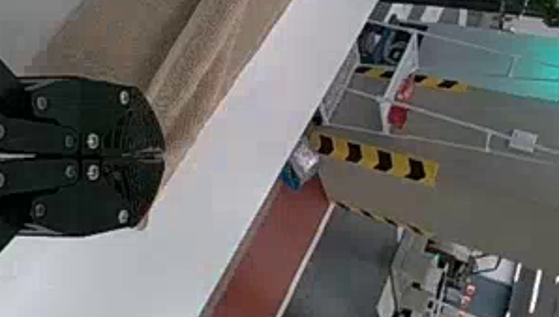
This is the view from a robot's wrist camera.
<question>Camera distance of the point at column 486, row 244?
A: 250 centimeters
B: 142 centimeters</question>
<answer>A: 250 centimeters</answer>
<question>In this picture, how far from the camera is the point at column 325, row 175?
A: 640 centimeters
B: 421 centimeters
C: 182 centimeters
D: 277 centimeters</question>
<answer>D: 277 centimeters</answer>
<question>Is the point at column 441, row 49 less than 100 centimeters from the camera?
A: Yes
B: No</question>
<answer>B: No</answer>
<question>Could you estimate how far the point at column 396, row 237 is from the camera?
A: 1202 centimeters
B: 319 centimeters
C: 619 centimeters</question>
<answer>C: 619 centimeters</answer>
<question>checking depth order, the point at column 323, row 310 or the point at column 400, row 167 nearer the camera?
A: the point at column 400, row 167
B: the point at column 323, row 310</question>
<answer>A: the point at column 400, row 167</answer>
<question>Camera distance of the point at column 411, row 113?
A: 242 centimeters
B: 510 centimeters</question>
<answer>A: 242 centimeters</answer>
